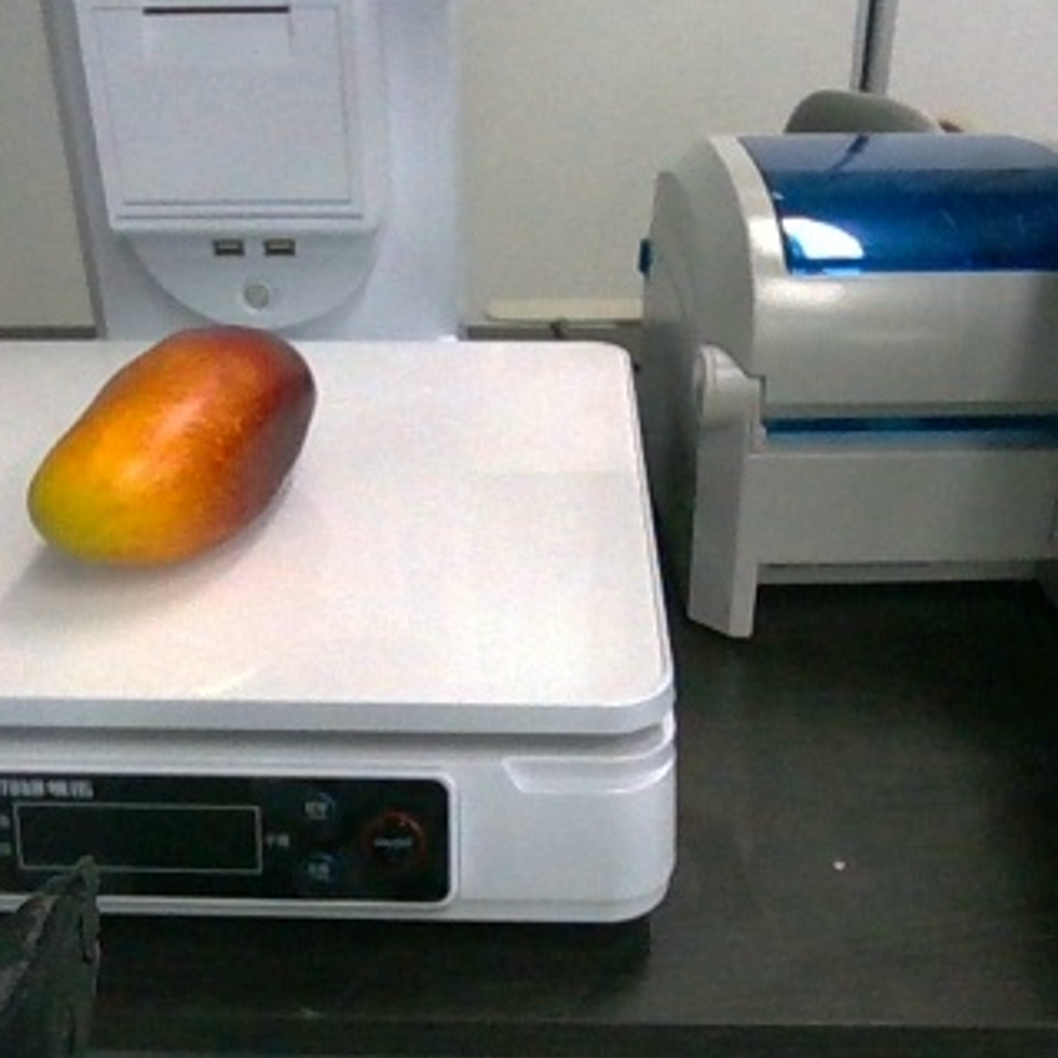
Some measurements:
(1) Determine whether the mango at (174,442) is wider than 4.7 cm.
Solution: yes
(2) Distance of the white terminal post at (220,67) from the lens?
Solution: approx. 57.0 cm
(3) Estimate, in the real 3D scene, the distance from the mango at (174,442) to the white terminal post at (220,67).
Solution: approx. 25.9 cm
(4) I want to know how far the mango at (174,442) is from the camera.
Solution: approx. 38.9 cm
